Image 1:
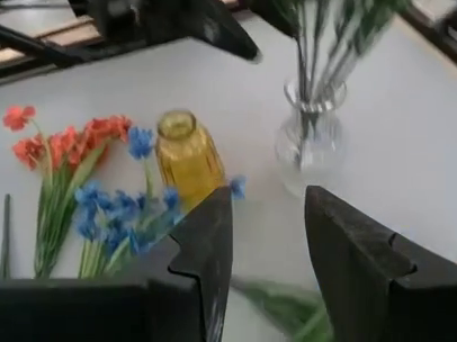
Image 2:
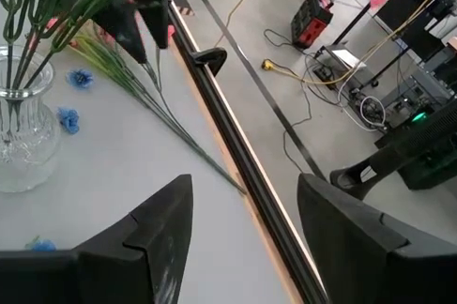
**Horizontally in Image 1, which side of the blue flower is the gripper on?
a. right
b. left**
a

